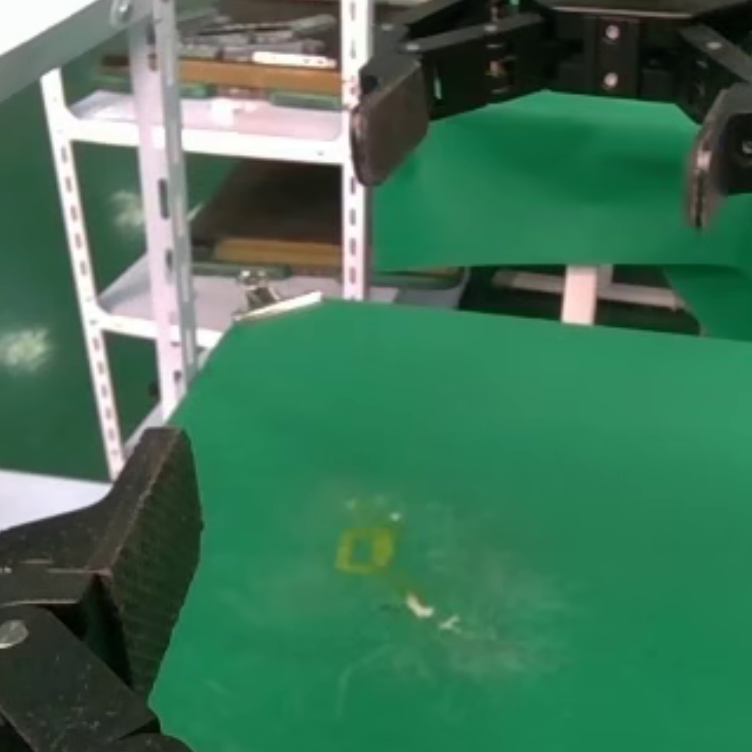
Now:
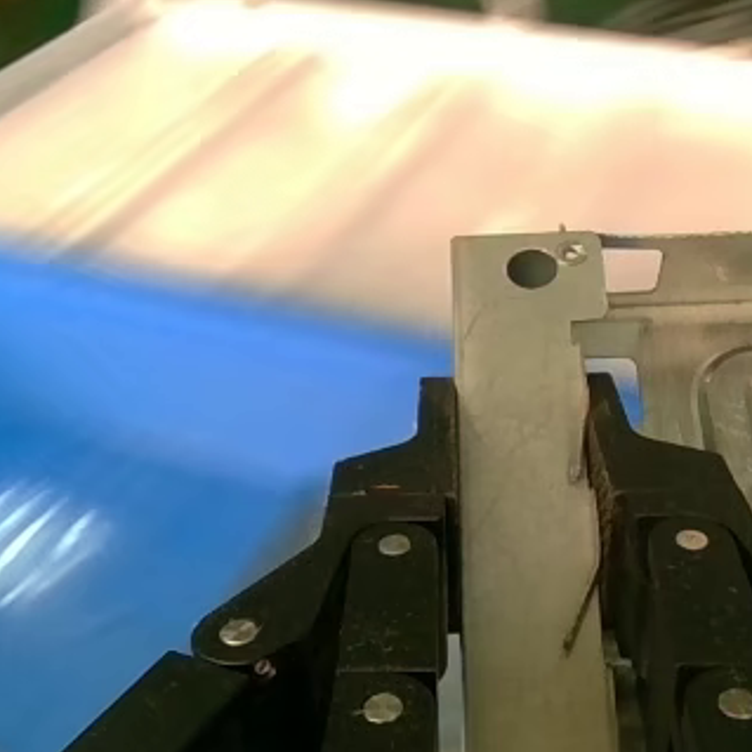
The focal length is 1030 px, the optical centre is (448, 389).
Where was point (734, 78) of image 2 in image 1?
out of view
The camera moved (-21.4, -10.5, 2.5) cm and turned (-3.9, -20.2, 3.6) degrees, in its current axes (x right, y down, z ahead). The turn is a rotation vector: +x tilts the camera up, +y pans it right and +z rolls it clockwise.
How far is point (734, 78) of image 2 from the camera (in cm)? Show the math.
Same point in image 1: out of view, so can't triangulate
Depth by eye ≈ 58.7 cm
